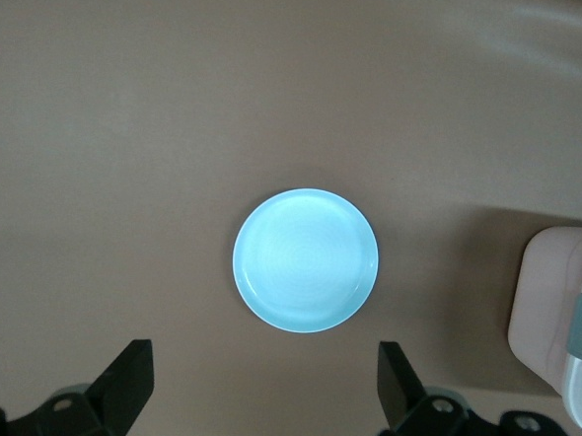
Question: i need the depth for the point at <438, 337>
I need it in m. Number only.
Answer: 0.531

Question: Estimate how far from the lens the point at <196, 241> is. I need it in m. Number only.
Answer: 0.491

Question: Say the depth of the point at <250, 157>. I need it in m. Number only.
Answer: 0.487

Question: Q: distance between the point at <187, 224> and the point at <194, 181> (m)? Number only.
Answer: 0.056

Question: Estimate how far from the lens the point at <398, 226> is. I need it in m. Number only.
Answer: 0.512

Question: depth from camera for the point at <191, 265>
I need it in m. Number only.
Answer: 0.493

